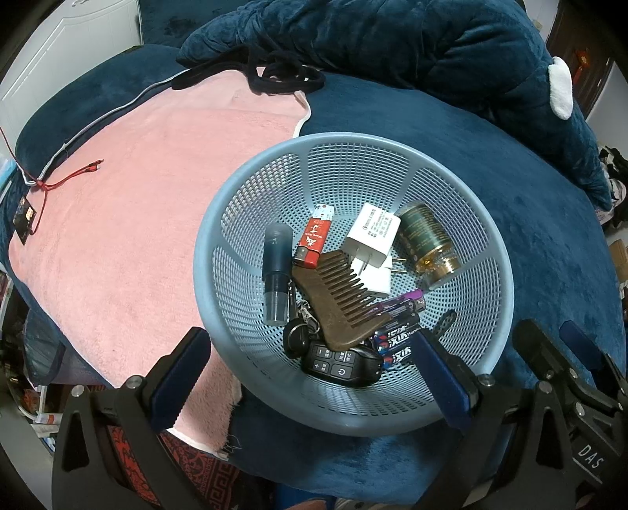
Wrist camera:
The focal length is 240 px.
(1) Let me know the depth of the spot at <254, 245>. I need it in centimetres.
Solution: 21.7 cm
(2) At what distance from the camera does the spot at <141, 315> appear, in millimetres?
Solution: 187 mm
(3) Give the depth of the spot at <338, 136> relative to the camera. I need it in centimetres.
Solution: 21.5 cm
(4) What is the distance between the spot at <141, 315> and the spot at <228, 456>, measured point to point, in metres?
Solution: 0.155 m
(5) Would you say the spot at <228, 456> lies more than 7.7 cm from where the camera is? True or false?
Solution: True
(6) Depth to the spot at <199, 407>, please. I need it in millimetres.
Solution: 159 mm
